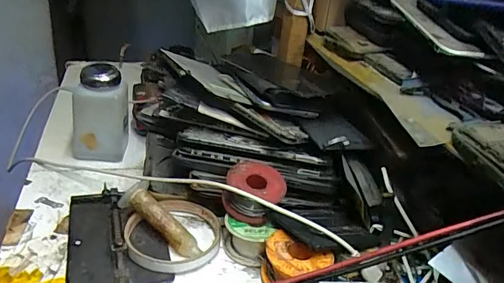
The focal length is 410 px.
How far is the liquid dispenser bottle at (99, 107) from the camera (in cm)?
45.8
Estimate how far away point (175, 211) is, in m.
0.362
